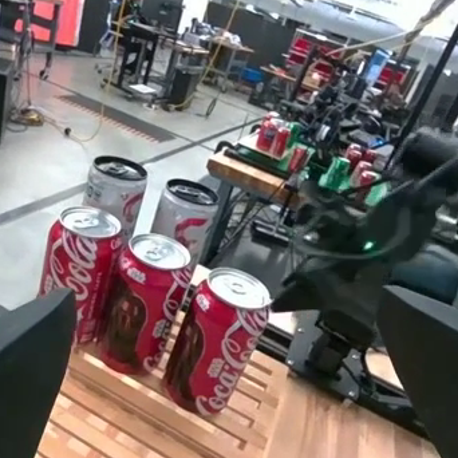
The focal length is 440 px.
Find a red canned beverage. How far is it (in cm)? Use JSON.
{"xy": [154, 273], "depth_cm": 35.0}
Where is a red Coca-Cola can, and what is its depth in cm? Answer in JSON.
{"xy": [225, 320], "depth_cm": 33.8}
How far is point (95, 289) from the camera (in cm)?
37.9
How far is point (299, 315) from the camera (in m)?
0.869
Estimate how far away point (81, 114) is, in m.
4.557
